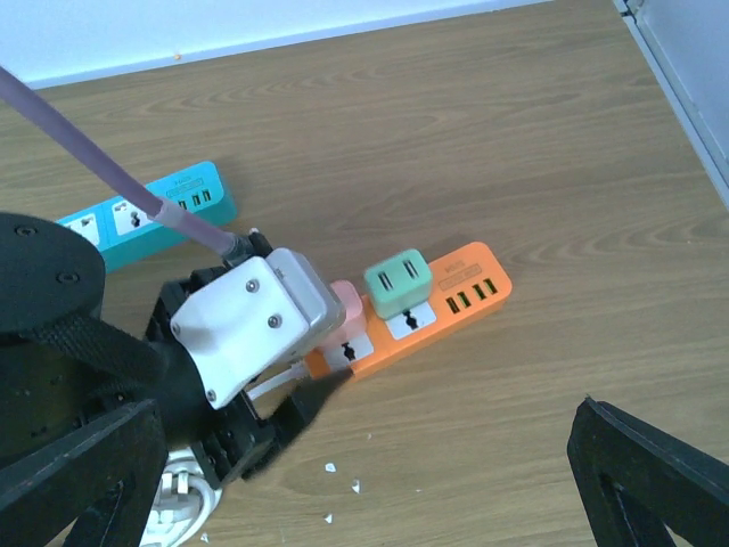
Comparing the surface at 562,22 with the green adapter at 398,282, the nearer to the camera is the green adapter at 398,282.
The surface at 526,111 sits 42.3 cm from the camera.
As far as I can tell, the surface at 238,362 is 19.6 cm from the camera.
The range from the camera to the orange power strip at 490,277 is 32.4 cm.
The camera is separated from the surface at 346,125 by 43.5 cm.
